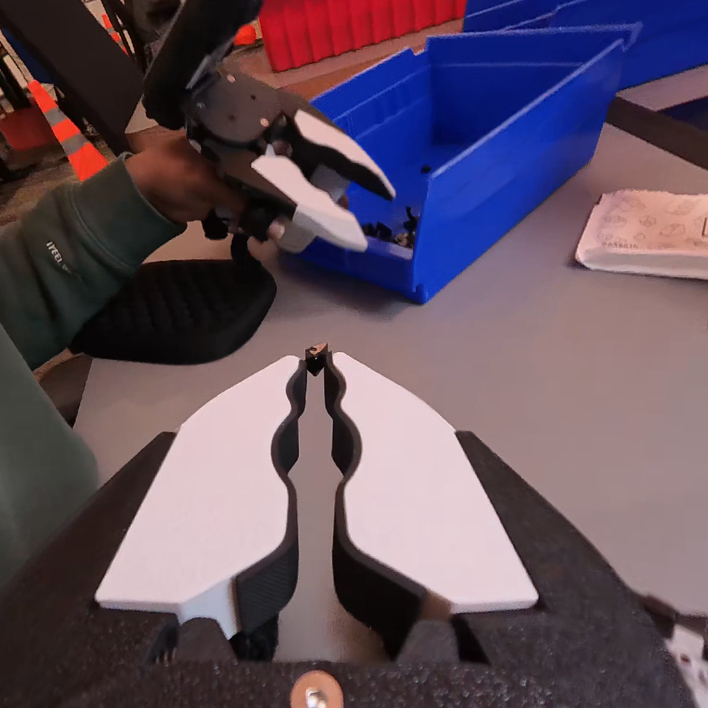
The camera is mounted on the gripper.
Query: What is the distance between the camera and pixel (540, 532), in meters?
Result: 0.075
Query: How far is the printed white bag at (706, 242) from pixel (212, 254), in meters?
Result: 0.425
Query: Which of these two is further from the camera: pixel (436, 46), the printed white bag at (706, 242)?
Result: pixel (436, 46)
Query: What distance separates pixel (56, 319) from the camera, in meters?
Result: 0.357
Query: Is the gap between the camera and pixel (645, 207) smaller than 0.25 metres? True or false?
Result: false
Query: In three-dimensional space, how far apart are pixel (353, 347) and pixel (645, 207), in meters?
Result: 0.260
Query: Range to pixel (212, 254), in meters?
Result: 0.480
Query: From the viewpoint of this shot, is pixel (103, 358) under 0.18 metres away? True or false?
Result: false
